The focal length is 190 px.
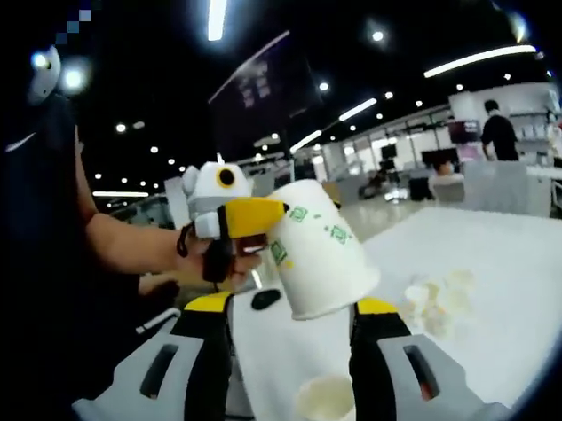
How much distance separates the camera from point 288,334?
365 millimetres

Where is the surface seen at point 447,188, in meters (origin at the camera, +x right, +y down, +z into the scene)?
(1.588, -0.224, 1.267)

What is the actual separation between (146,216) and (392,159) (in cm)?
698.7

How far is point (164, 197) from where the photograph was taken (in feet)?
16.020

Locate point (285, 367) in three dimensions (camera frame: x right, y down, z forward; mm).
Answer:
(4, 301, 268)

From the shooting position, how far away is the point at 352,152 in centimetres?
525.0

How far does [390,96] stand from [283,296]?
14.247 feet

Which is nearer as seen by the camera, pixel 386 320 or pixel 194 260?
pixel 386 320

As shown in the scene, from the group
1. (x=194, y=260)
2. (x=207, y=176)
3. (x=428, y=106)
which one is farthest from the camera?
(x=428, y=106)

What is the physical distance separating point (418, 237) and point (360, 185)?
4733mm

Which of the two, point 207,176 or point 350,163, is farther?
point 350,163

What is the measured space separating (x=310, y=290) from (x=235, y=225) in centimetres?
6.4

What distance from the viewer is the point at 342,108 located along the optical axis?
13.714 ft

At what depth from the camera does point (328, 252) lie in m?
0.094

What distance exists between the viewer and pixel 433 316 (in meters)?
0.198

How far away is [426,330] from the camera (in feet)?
0.734

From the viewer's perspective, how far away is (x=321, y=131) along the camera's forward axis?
5.302 meters
